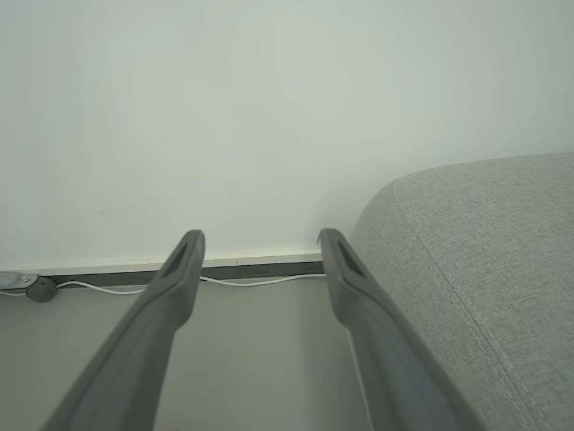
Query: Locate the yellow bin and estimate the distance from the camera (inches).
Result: I can't find the yellow bin in this picture.
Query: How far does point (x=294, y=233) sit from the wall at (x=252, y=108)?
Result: 9.9 in.
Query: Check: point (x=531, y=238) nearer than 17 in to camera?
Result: Yes.
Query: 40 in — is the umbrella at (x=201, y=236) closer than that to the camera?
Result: I'd need a view that shows the umbrella, and this one doesn't.
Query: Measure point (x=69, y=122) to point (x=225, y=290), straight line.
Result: 16.0 in.
